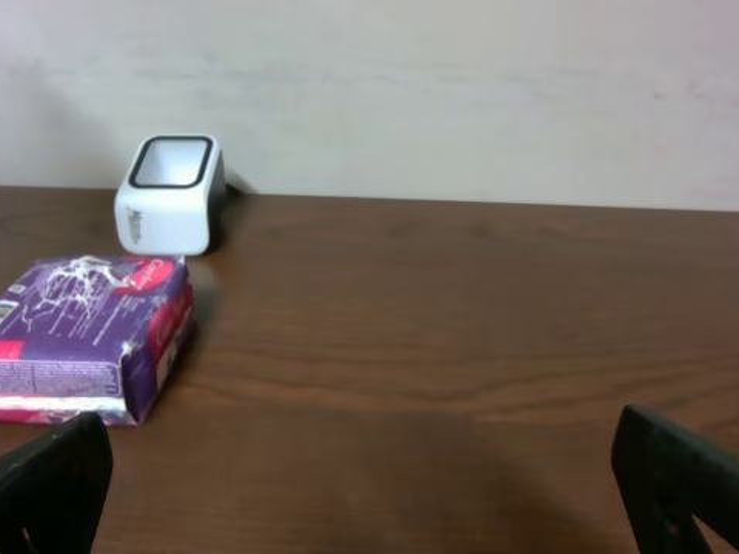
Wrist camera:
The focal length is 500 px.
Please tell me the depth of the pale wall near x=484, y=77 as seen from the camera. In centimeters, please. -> 53.2 cm
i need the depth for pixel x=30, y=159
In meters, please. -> 0.613 m
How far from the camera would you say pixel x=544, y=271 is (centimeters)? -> 47.0 cm
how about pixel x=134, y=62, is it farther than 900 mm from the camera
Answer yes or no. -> no
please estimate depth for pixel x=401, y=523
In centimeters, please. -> 25.4 cm
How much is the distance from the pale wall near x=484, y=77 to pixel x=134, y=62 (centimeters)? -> 38.4 cm
